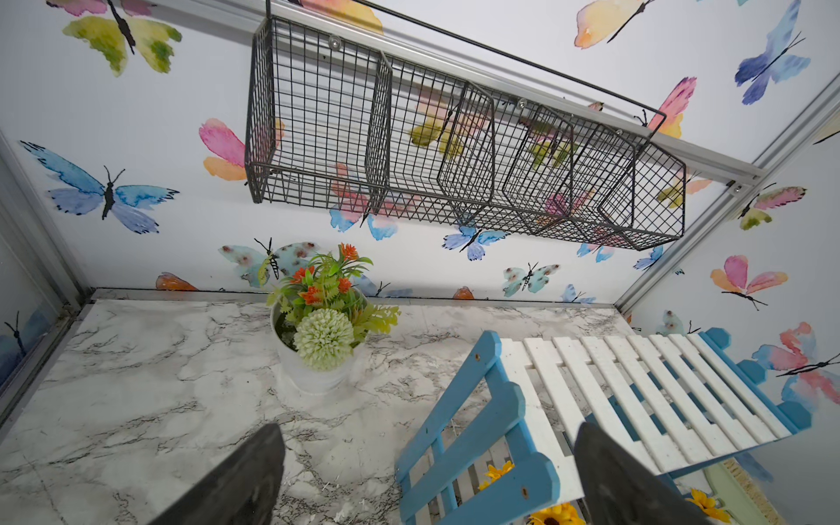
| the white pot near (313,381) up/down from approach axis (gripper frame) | 222 millimeters down. |
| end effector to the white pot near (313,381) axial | 229 millimeters. |
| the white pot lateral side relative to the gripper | Left. |
